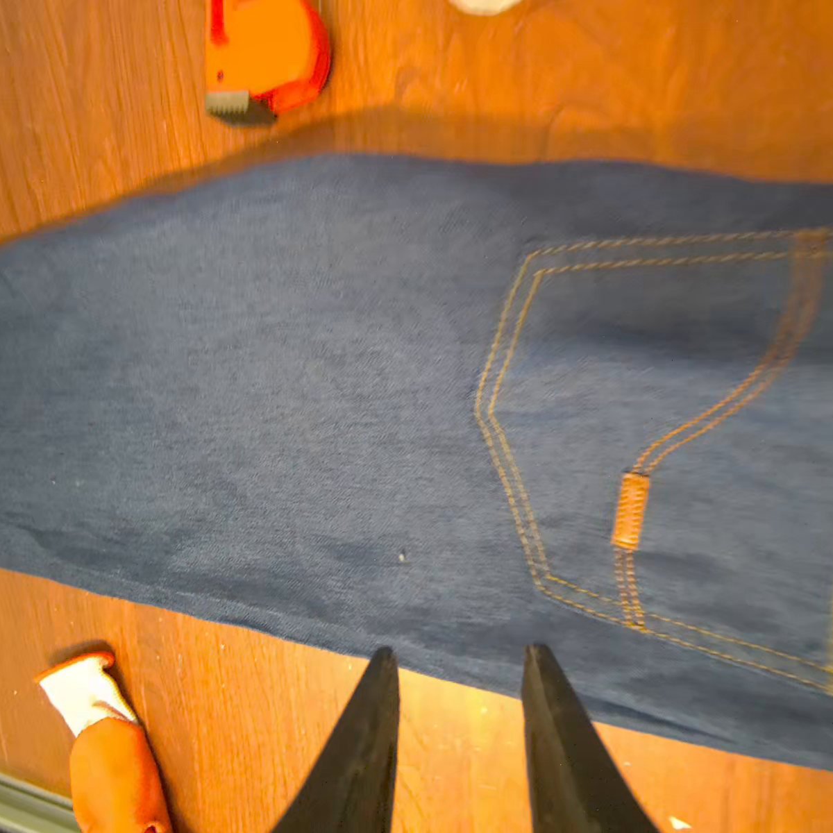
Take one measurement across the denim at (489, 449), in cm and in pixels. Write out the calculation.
Physical span: about 21.3 cm
Edges: (470, 684), (512, 167)
Span in pixels = sqrt((512 - 470)^2 + (684 - 167)^2) = 519 px
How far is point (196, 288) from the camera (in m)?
0.23
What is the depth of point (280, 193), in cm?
19.5
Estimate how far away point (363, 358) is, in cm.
20.7
